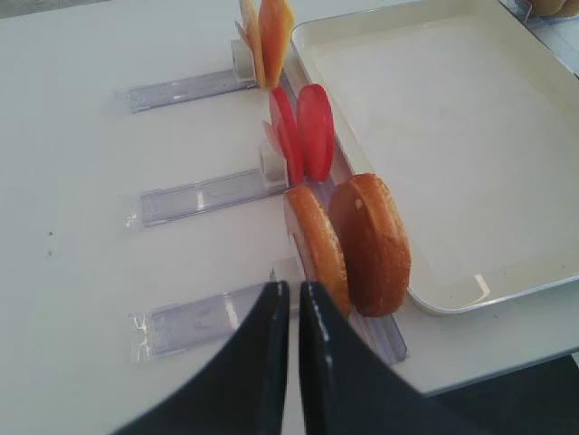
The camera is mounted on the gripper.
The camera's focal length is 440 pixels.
> does the spot at [558, 380] sit closer to the lens than the spot at [317, 221] does
no
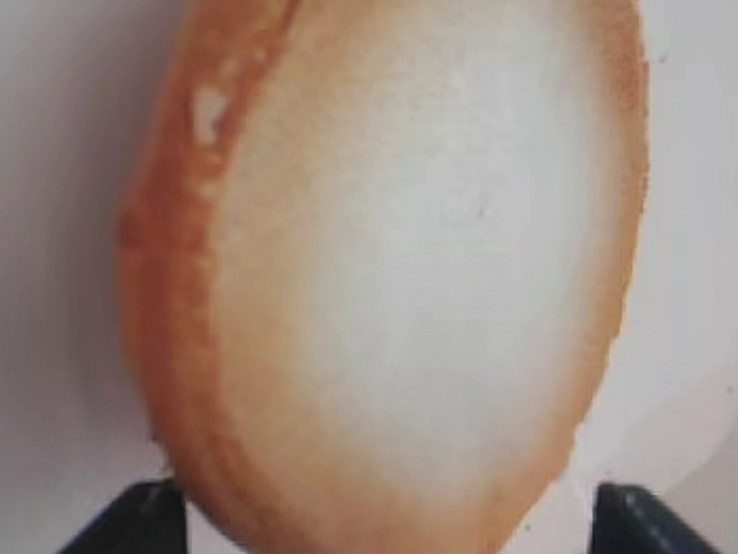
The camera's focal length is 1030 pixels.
> does the spot at [142, 11] sit closer to the lens than the spot at [505, 477] does
yes
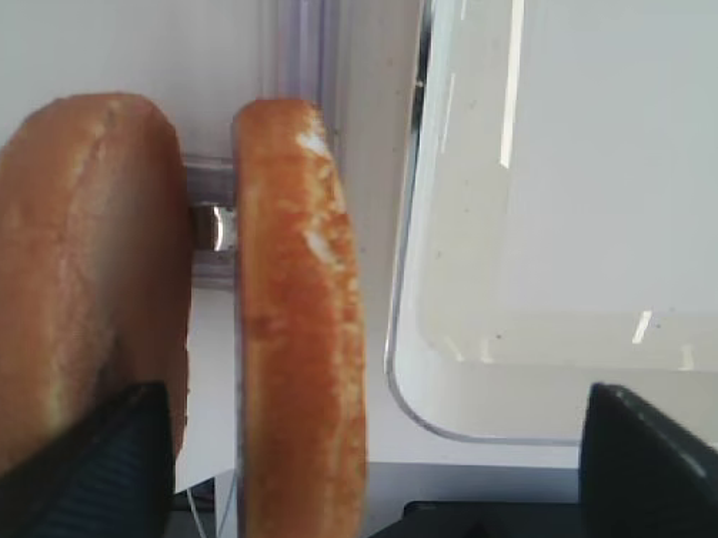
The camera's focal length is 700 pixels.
> does the spot at [623, 504] sit closer to the lens than the spot at [614, 143] does
yes
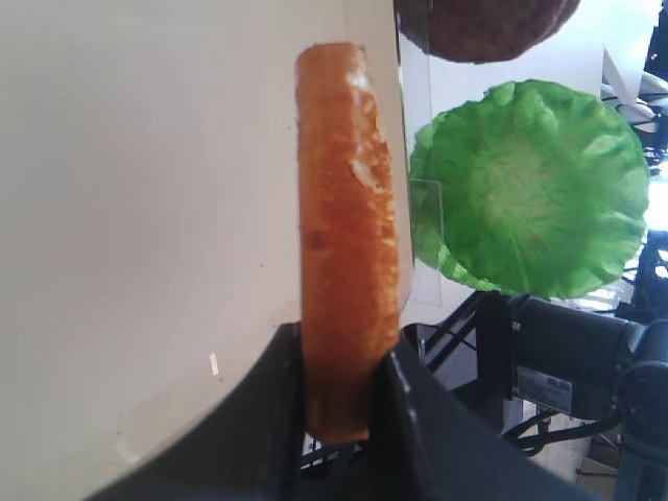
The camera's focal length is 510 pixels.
> does the spot at [602, 398] sit closer to the lens than the spot at [285, 336] does
no
